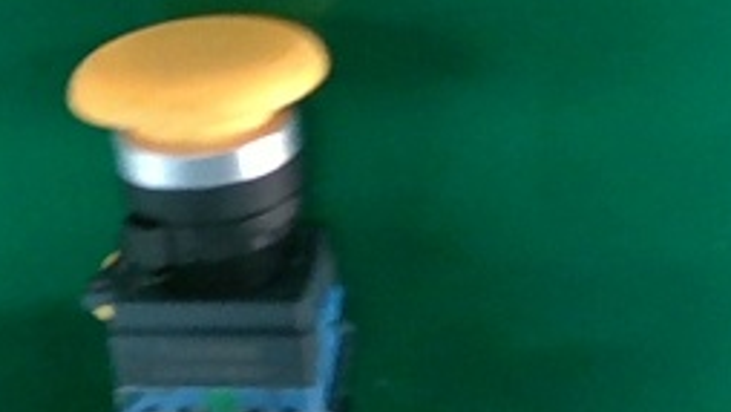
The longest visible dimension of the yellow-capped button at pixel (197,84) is 4 cm.
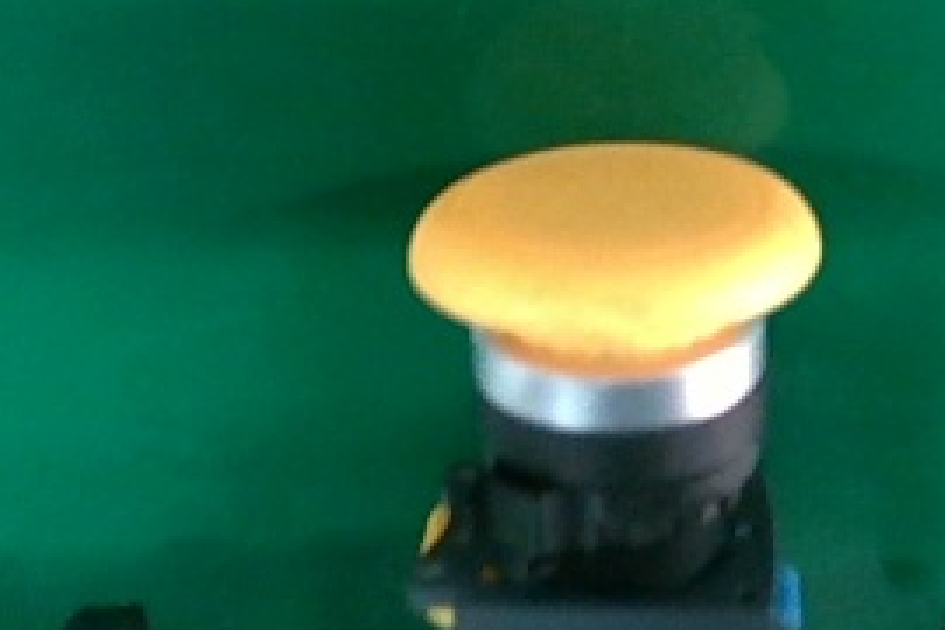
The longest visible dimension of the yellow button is 4 cm.
